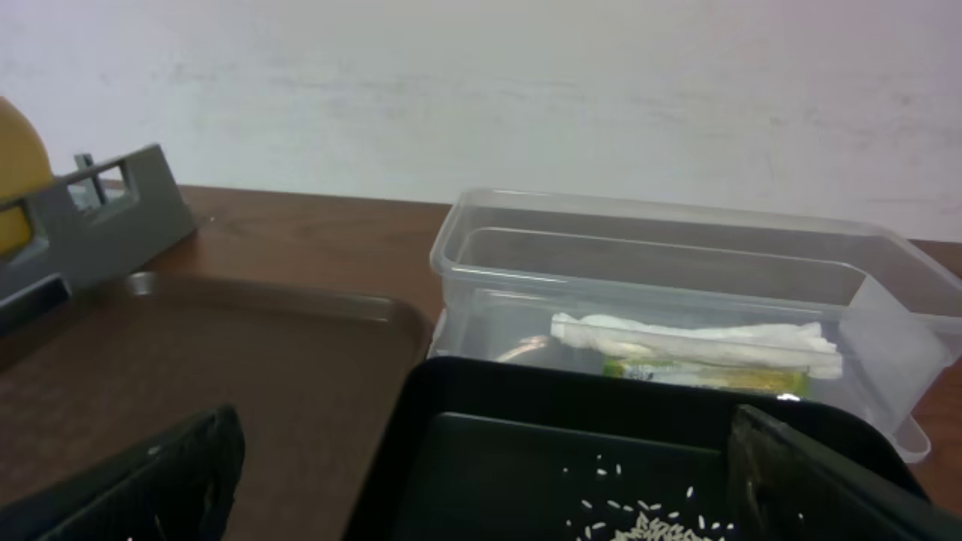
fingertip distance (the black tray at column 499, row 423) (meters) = 0.23
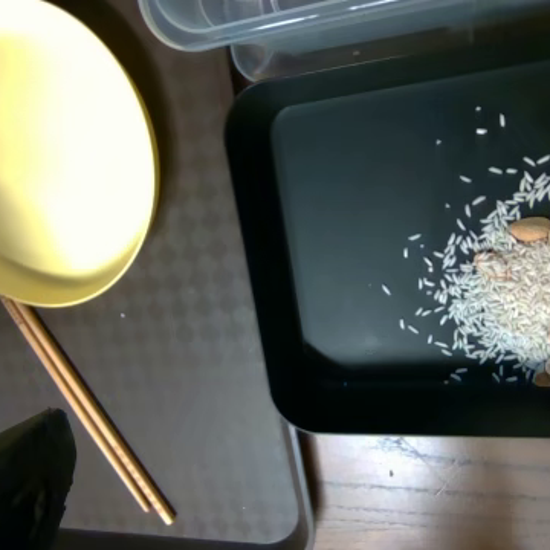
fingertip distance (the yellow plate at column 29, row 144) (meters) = 0.31
